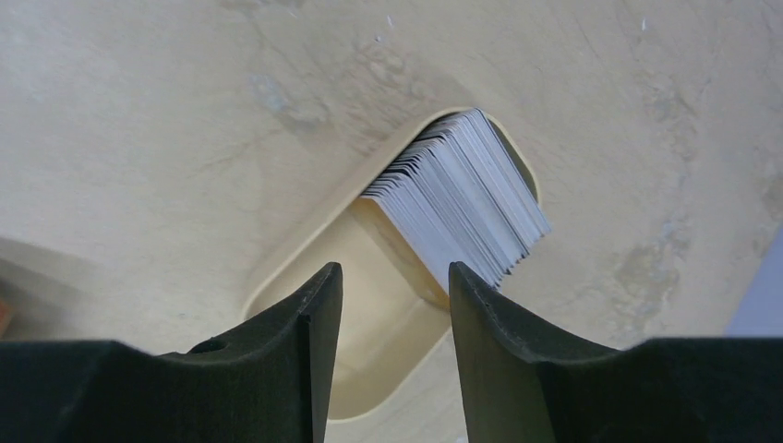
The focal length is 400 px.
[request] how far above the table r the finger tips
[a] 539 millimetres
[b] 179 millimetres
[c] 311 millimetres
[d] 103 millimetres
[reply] d
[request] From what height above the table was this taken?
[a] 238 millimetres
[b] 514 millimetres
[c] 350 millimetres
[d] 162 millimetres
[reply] a
